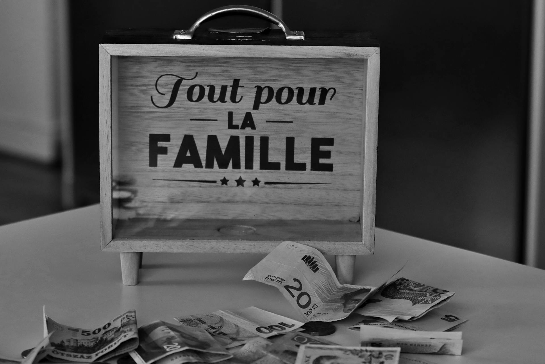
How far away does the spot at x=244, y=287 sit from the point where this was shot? 0.667 metres
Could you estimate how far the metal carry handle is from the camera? 0.664 metres
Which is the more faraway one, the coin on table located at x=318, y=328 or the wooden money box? the wooden money box
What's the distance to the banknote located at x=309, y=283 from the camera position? 0.641 metres
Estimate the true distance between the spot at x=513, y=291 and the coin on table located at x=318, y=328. 0.161 metres
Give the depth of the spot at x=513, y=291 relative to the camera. 0.661 metres
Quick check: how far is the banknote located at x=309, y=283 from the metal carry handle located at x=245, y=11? 0.201 metres
